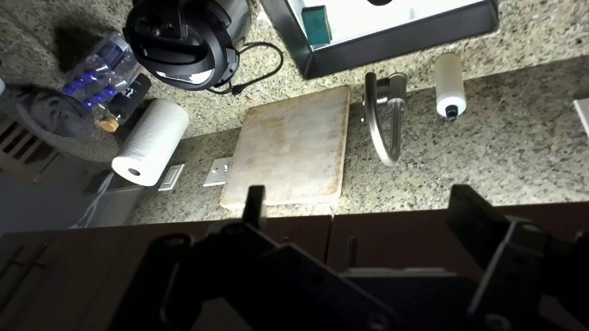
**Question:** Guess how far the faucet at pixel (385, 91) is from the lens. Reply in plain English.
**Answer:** The camera is separated from the faucet at pixel (385, 91) by 0.944 metres.

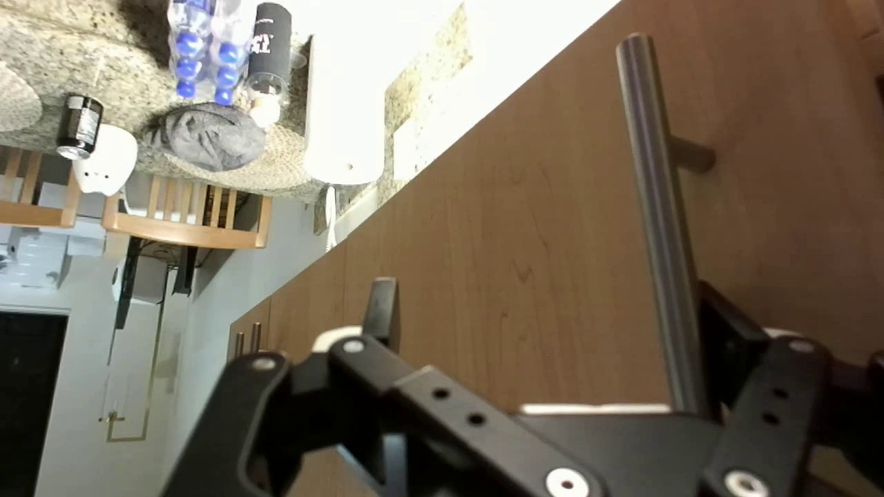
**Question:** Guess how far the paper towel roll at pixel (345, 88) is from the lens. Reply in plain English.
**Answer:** The camera is separated from the paper towel roll at pixel (345, 88) by 0.996 metres.

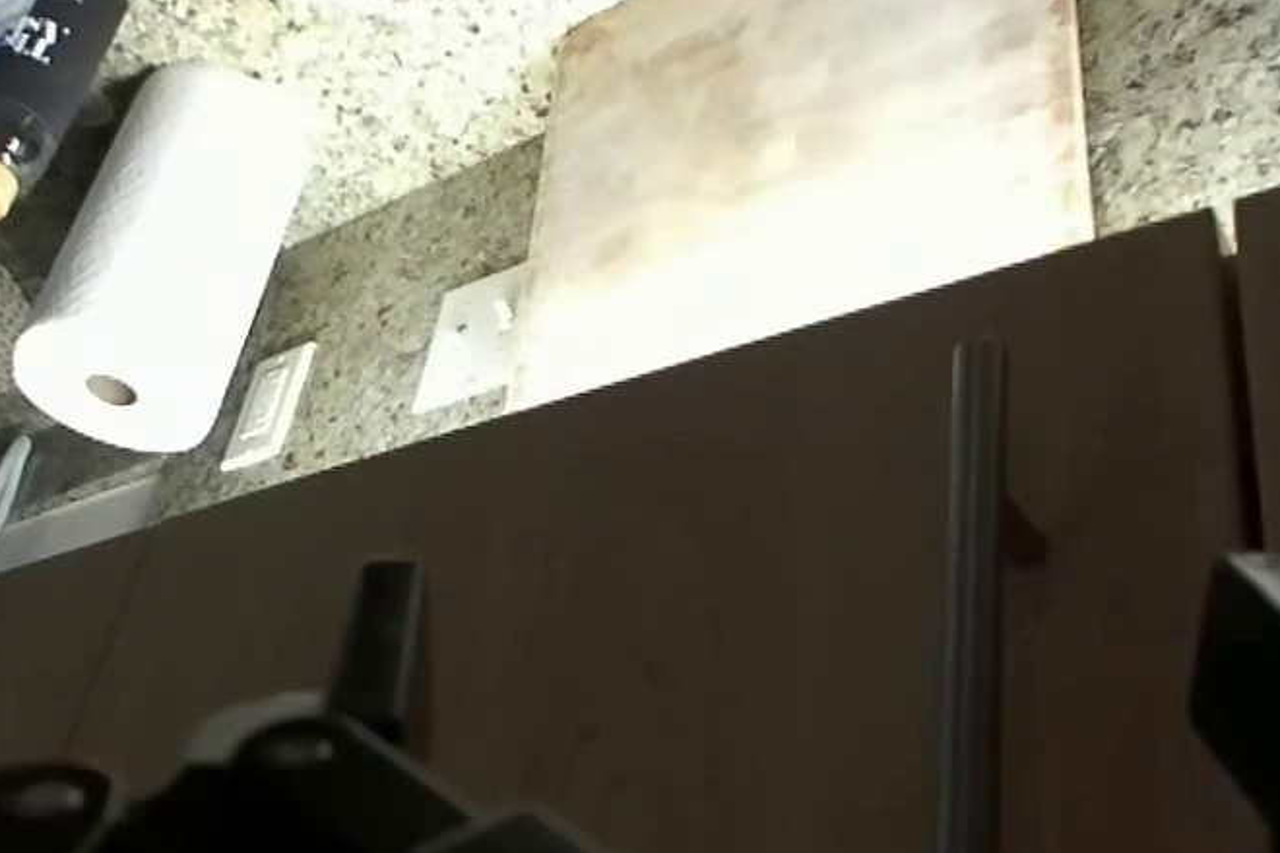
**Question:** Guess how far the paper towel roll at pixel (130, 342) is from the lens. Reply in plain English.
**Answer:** The camera is separated from the paper towel roll at pixel (130, 342) by 1.050 metres.

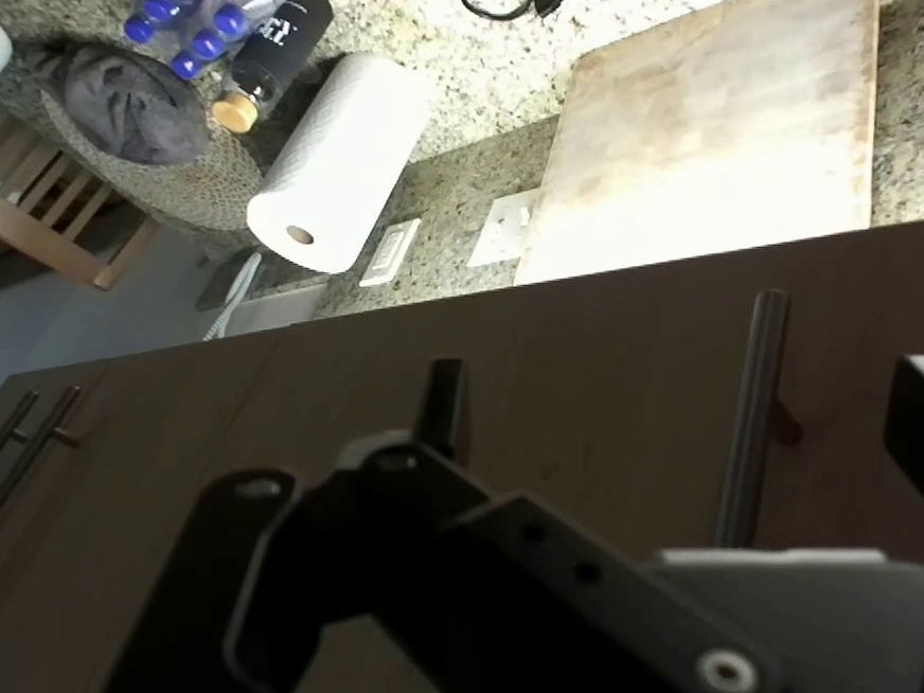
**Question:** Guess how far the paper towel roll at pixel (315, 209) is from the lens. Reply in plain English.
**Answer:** The camera is separated from the paper towel roll at pixel (315, 209) by 1.009 metres.

